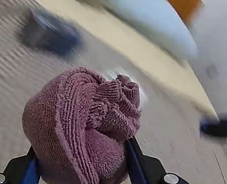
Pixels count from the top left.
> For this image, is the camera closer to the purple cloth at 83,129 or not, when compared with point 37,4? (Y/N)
Y
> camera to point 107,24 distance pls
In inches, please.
Around 36.5 inches.
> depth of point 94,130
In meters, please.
The camera is 0.102 meters from point 94,130.
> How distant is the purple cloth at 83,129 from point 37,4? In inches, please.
Estimated: 21.1 inches.
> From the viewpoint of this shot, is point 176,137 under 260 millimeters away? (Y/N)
N
